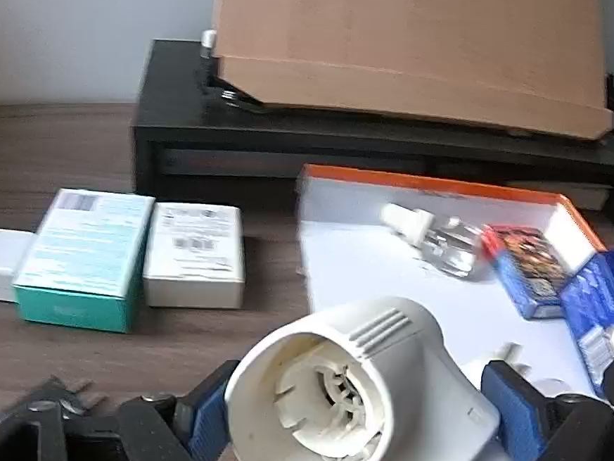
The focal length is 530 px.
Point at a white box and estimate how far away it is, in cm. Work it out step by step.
Position in the image: (195, 253)
Opposite edges: (145, 254), (244, 258)
Size in pixels = √((244 - 145)² + (258 - 254)²) = 99 px
Real size ≈ 6.0 cm
Distance from the camera = focal length · real size / size in pixels = 530 · 6.0 / 99 = 32.1 cm
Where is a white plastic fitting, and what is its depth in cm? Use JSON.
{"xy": [348, 408], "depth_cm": 12.0}
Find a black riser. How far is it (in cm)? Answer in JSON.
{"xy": [369, 137], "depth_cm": 36.9}
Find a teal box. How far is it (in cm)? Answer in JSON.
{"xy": [84, 260], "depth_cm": 27.0}
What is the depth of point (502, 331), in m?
0.347
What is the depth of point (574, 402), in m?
0.103
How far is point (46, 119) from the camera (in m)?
0.434
